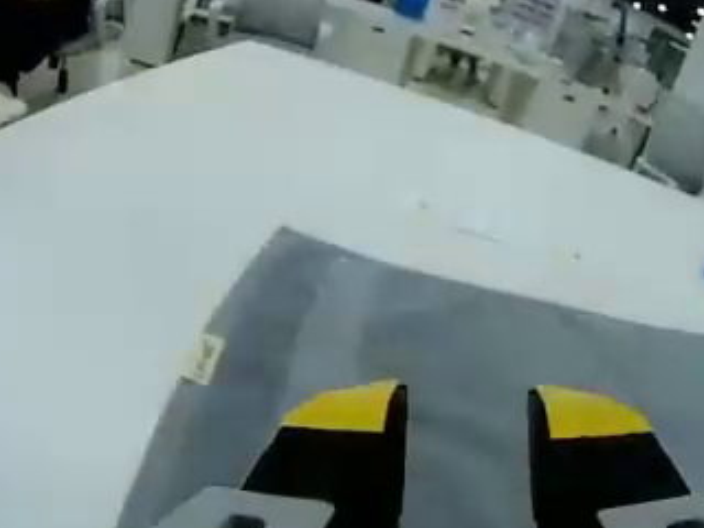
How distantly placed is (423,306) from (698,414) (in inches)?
10.64

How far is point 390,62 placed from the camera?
8.038 feet

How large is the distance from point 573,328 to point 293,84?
0.648 metres

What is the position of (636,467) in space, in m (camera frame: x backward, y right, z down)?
(-0.071, 0.051, 0.042)

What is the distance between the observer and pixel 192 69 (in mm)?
733

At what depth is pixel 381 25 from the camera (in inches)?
92.80

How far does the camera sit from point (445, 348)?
346mm

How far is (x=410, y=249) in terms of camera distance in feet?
1.474

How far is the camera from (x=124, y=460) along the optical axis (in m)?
0.208

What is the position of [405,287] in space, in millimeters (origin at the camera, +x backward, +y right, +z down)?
(-399, 46, 20)

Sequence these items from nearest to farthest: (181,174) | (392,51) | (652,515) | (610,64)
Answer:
(652,515) → (181,174) → (392,51) → (610,64)

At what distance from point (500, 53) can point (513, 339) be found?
2.776 metres

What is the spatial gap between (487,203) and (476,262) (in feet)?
0.534

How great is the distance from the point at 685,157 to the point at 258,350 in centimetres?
224.9

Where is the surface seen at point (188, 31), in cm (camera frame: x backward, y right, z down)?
(-240.5, -104.0, -129.3)

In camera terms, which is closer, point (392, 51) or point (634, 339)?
point (634, 339)

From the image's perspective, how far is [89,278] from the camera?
0.989 ft

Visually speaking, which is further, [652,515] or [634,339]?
[634,339]

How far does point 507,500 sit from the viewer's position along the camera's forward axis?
23.9 cm

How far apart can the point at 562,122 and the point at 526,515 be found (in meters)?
2.707

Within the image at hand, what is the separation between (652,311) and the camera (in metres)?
0.456

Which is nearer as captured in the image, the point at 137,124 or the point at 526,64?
the point at 137,124

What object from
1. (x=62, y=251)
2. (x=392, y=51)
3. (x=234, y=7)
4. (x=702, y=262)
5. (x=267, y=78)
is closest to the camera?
(x=62, y=251)
